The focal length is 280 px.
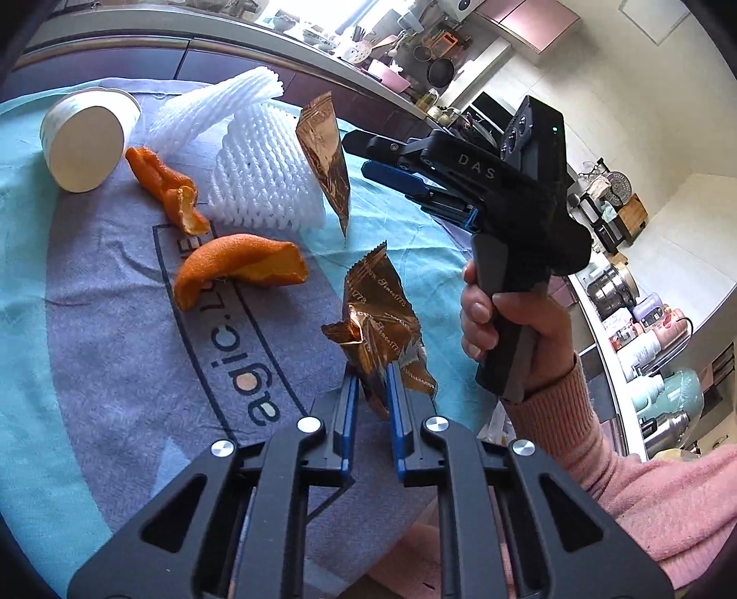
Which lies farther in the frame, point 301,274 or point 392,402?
point 301,274

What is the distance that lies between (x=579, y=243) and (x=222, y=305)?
0.652ft

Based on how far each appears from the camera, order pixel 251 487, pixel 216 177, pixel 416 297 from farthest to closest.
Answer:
1. pixel 416 297
2. pixel 216 177
3. pixel 251 487

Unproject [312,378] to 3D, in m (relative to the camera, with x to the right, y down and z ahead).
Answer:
(-0.028, 0.039, 0.132)

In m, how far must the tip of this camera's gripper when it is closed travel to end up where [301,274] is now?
0.06

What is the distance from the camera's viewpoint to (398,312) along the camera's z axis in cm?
14.4

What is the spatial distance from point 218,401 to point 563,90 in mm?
2389

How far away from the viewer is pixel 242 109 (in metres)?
0.15

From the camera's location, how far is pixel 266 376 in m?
0.12

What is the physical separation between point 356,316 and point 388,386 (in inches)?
1.35

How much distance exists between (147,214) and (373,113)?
1.18m

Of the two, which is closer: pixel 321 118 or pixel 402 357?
pixel 402 357

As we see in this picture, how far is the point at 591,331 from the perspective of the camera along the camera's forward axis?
95.7 cm

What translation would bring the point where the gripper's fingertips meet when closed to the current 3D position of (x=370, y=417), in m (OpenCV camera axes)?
(0.000, 0.026, 0.007)

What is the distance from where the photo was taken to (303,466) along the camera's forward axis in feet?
0.21

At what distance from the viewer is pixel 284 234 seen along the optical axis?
0.18 m

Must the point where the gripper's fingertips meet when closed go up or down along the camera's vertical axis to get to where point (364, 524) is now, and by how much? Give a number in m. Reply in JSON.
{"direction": "down", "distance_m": 0.066}

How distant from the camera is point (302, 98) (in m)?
0.68

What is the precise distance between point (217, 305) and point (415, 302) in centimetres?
15.3

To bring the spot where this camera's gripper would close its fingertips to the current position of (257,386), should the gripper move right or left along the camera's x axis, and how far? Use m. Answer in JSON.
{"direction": "left", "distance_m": 0.049}

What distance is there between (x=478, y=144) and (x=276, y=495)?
1.83 meters

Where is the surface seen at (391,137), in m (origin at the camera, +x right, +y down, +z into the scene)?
(0.108, -0.852, 1.333)

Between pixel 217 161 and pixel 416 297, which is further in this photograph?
pixel 416 297

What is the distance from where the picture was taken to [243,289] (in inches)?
5.35

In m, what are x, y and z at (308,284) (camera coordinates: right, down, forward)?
(-0.038, -0.008, 0.168)

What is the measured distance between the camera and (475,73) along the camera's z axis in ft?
4.80

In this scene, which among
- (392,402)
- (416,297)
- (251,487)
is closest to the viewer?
(251,487)
